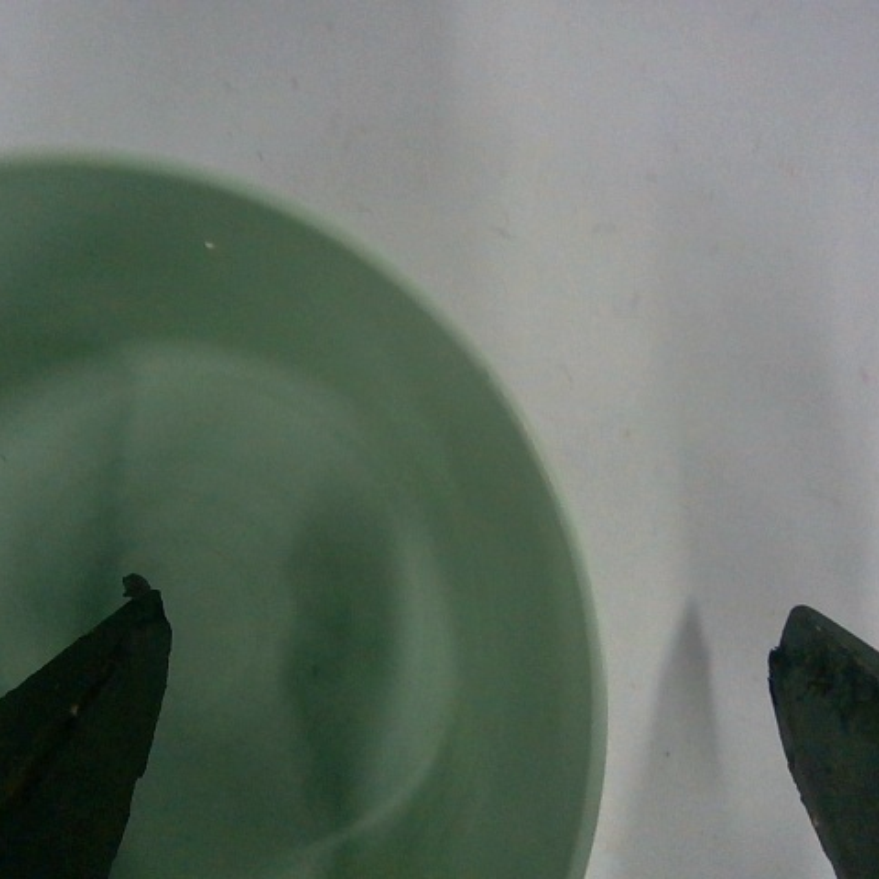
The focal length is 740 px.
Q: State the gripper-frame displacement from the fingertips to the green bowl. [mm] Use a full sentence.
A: To bring the fingertips to the green bowl, the gripper must move 60 millimetres left, 24 millimetres up and 30 millimetres forward.
